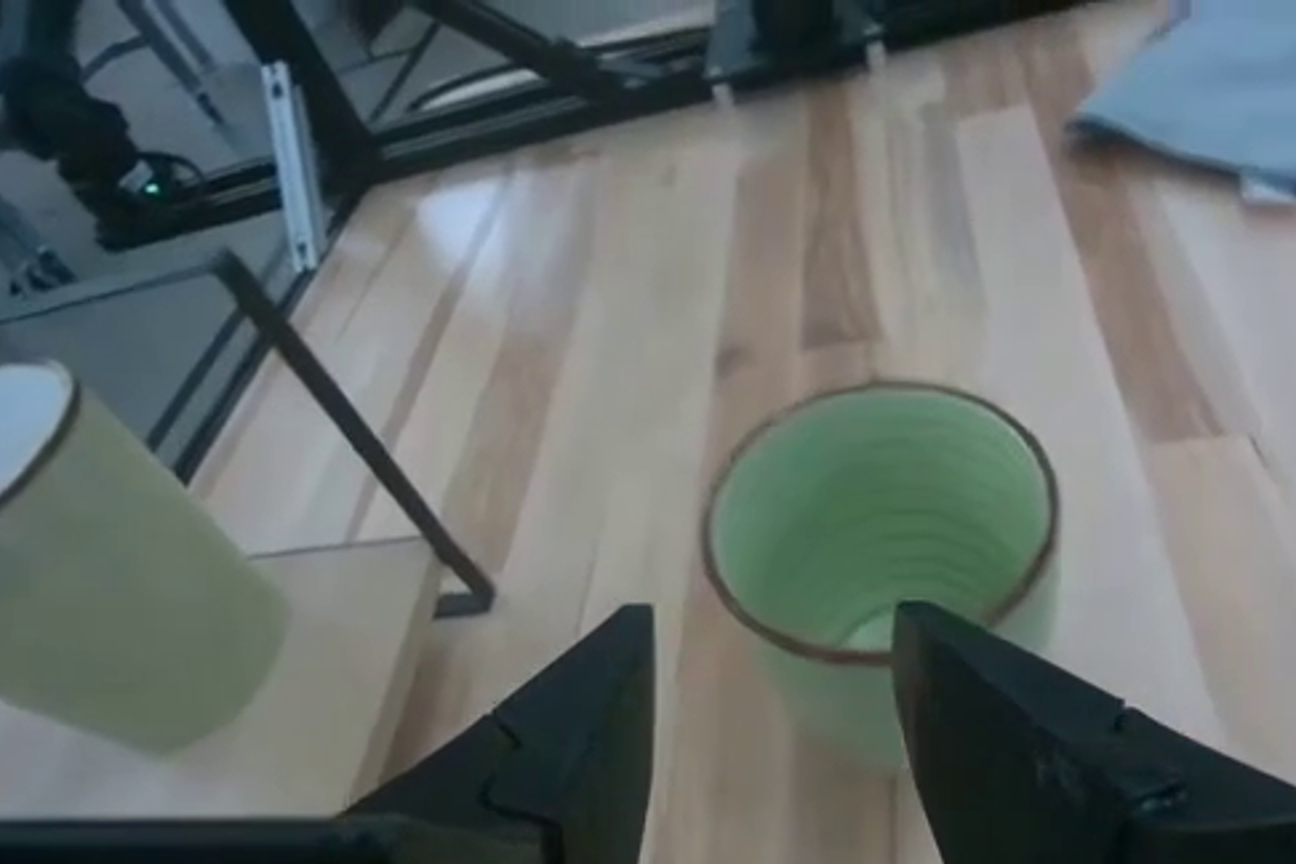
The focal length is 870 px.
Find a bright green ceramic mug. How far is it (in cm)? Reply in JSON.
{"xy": [886, 497], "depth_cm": 26.5}
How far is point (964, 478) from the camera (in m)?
0.245
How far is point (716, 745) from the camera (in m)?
0.302
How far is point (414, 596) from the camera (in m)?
0.326
